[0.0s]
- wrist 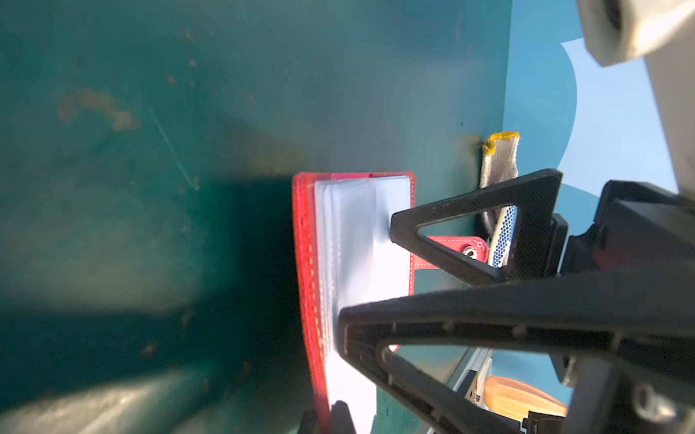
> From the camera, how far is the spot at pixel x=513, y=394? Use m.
0.521
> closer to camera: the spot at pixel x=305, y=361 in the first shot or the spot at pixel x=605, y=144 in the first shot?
spot at pixel x=305, y=361 in the first shot
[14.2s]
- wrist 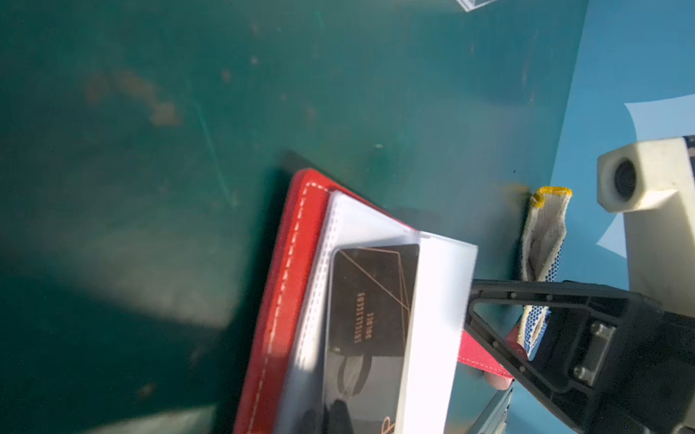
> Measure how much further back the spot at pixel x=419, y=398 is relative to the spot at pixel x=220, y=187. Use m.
0.072
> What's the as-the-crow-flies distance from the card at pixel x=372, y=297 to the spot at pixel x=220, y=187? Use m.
0.056
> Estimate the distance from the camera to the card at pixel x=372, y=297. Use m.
0.104
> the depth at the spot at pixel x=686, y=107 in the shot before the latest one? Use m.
0.089
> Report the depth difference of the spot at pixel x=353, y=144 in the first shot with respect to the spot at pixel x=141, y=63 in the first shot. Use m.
0.084
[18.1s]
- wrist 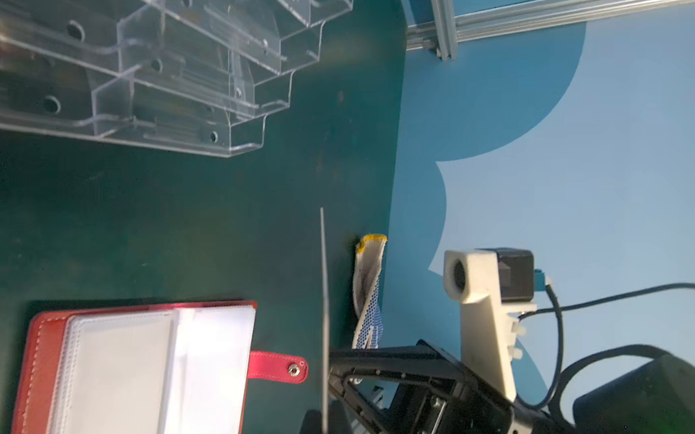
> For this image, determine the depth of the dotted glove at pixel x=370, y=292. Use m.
0.467
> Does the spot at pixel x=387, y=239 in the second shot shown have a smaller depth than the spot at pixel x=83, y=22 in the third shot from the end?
no
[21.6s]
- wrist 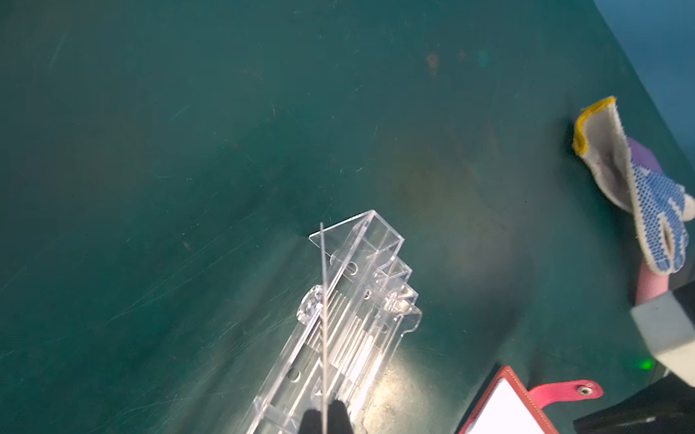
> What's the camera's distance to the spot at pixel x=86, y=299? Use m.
0.182
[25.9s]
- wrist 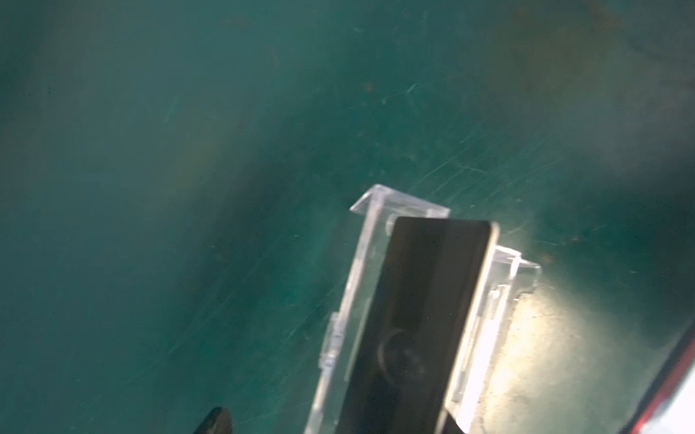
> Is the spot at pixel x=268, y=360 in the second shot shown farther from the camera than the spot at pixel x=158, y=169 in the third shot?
no
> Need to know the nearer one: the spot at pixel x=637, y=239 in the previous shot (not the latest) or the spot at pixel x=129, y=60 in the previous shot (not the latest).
spot at pixel x=129, y=60 in the previous shot (not the latest)
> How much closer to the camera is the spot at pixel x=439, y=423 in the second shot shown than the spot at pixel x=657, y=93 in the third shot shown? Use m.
0.429
